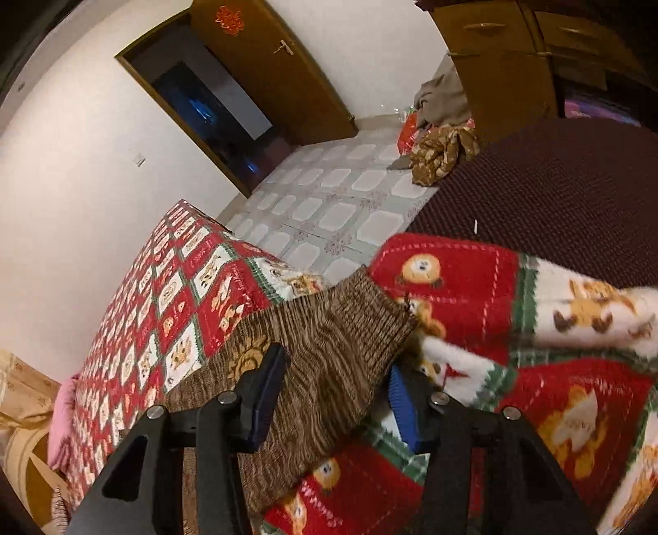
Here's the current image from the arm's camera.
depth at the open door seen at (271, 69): 1.49m.
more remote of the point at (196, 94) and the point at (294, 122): The point at (196, 94).
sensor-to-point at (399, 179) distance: 1.17m.
